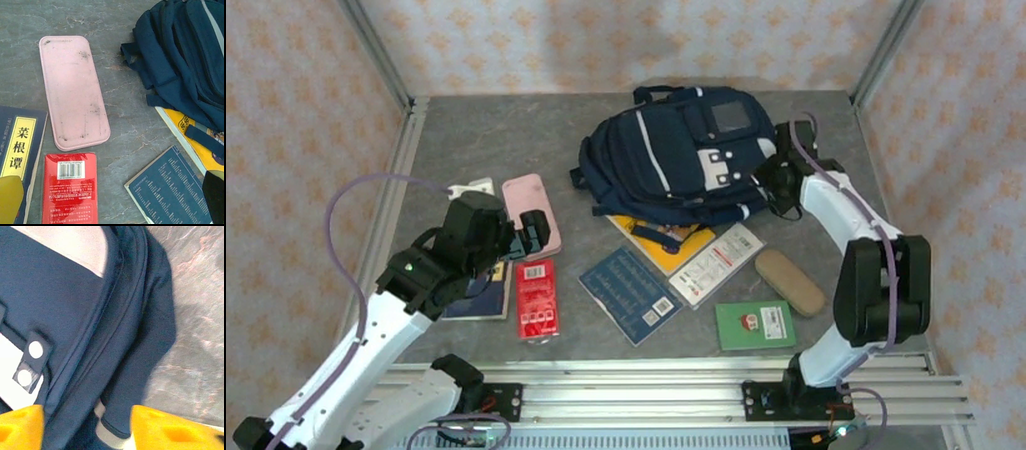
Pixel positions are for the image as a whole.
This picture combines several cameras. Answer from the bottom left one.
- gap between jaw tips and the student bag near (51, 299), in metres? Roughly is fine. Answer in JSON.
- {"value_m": 0.10}
